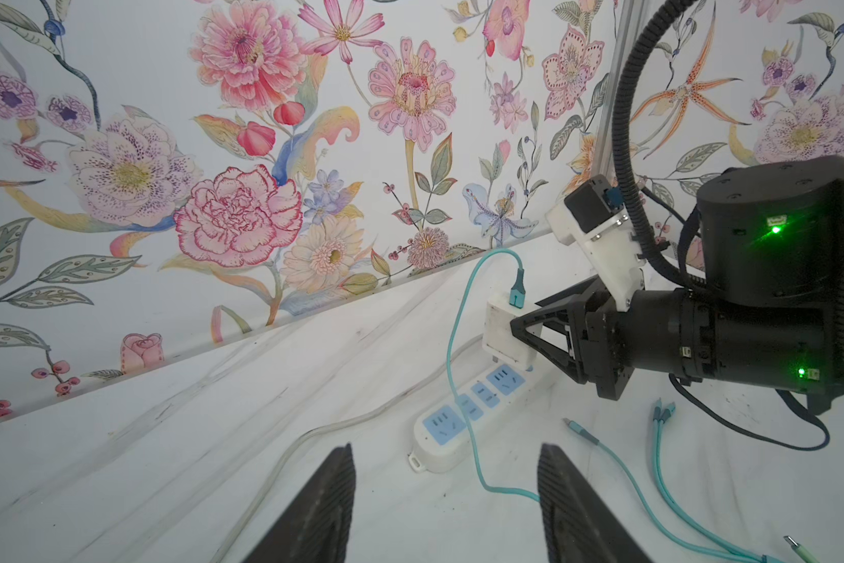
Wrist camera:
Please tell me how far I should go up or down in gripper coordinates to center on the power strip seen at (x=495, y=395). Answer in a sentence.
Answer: For the arm to point straight at the power strip seen at (x=495, y=395), its up/down shift in the gripper's own frame is 195 mm down.
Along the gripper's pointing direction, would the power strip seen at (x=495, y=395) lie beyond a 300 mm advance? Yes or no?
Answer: No
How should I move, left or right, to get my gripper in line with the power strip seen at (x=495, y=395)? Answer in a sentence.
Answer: With respect to the fingers, the power strip seen at (x=495, y=395) is located on the right.
